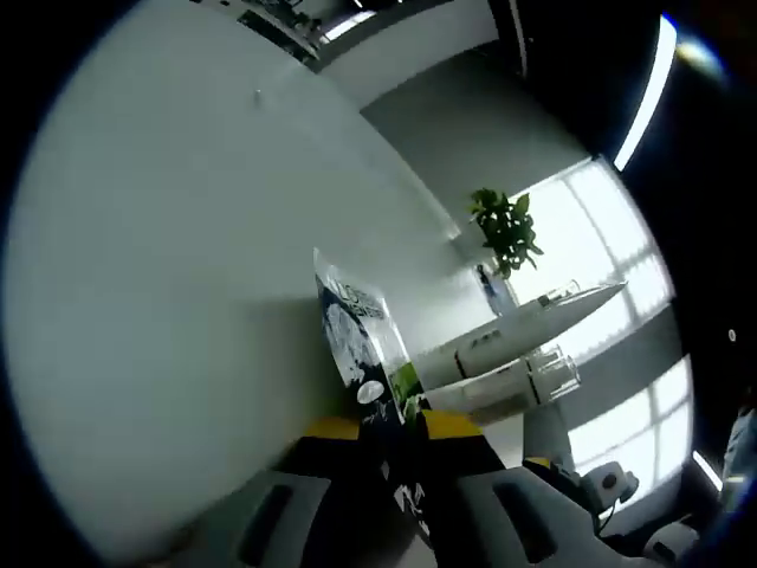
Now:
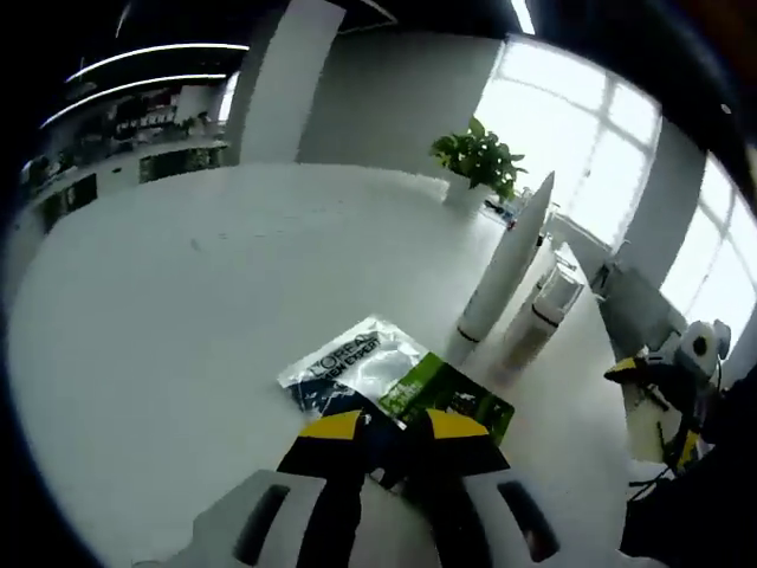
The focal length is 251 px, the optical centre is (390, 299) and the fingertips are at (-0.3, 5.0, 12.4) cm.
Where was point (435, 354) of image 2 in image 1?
[414, 367]
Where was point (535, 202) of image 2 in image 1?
[588, 301]
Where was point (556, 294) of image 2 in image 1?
[555, 377]
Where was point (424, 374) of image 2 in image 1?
[409, 378]
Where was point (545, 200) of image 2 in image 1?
[595, 306]
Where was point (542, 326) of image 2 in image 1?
[530, 397]
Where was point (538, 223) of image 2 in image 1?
[579, 318]
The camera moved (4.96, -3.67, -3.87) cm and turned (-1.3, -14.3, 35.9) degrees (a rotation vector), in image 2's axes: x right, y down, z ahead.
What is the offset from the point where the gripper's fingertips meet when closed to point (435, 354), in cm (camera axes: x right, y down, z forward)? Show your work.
Match in image 1: (414, 367)
Lens distortion: small
With the camera's turn undone = (414, 367) rotated by (1.3, 14.3, -35.9) degrees = (513, 317)
Parallax in x = 513 − 435 = 78 px
Pixels from centre = 513 − 390 = 123 px
Depth = (focal length × move right − pixels from centre × move ahead) / parallax = (251 × 4.96 − 123 × (-3.87)) / 78 = (1244.96 − (-476.01)) / 78 = 1720.97 / 78 = 22.1 cm
Right of the camera ≈ 4.1 cm
Down from the camera ≈ 5.0 cm
From the fingertips = (right, down, depth) − fingertips = (4.1, 5.0, 22.1) − (-0.3, 5.0, 12.4) = (4.4, 0.0, 9.7) cm
Between the fingers? no
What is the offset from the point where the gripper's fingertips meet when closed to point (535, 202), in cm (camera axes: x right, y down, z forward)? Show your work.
Match in image 1: (588, 301)
Lens distortion: too large to triangulate
Estimated depth ≈ 13.5 cm
Right of the camera ≈ 9.4 cm
Down from the camera ≈ -6.3 cm
From the fingertips = (right, down, depth) − fingertips = (9.4, -6.3, 13.5) − (-0.3, 5.0, 12.4) = (9.7, -11.3, 1.1) cm
Between the fingers? no
